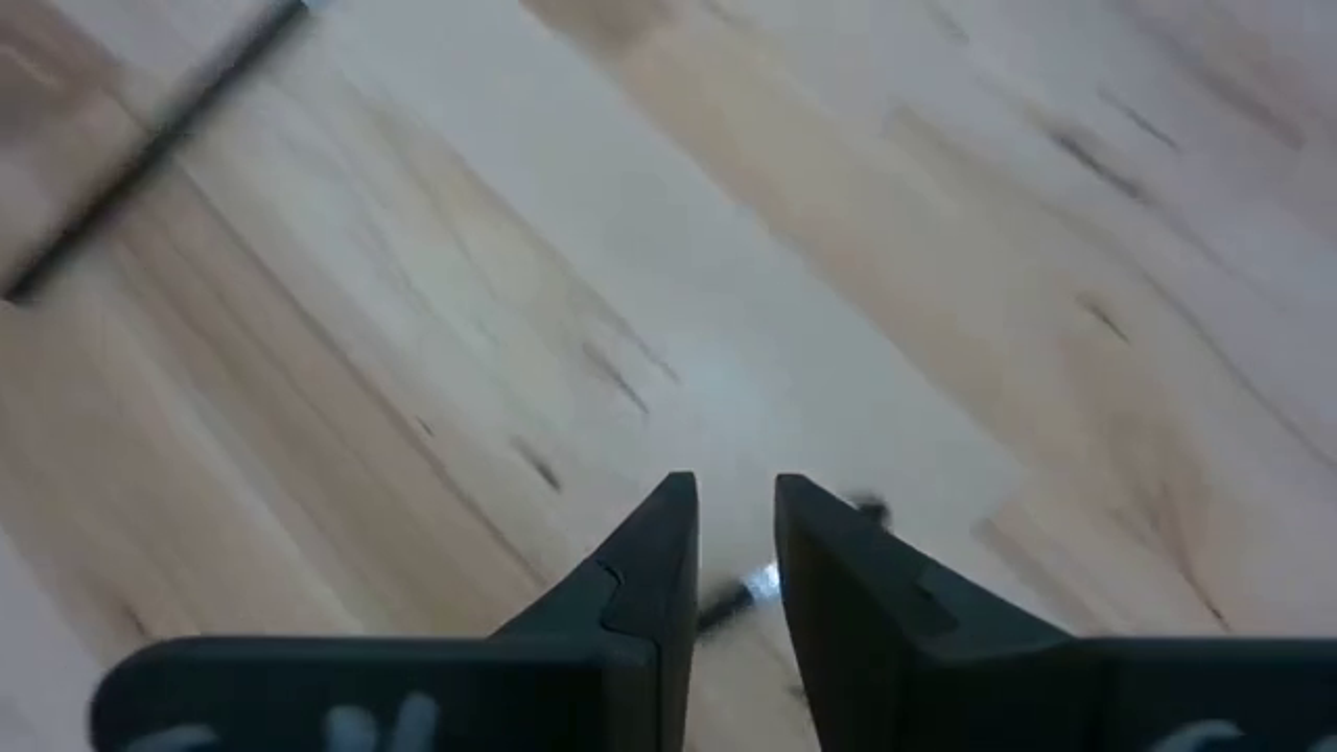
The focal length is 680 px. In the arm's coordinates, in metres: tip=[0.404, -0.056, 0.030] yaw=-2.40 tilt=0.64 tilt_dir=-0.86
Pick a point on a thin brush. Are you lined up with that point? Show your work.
Thin brush: pixel (725, 608)
Going straight down, the gripper lands at: (713, 521)
Gap right in the image: about 0.002 m
Gap up in the image: about -0.019 m
Image right, in the arm's axes = (cos(yaw), sin(yaw)) = (cos(-2.40), sin(-2.40)) = (-0.737, -0.675)
Image up, in the arm's axes = (-sin(yaw), cos(yaw)) = (0.675, -0.737)
Move = gap right * image right + gap up * image up = 0.002 * (-0.737, -0.675) + (-0.019) * (0.675, -0.737) = (-0.014, 0.013) m
Goal = tip + move = (0.404, -0.056) + (-0.014, 0.013) = (0.390, -0.043) m
Length of the move = sqrt((-0.014)^2 + 0.013^2) = 0.019 m
Lined up (within 0.02 m)? 0.019 < 0.02, so yes
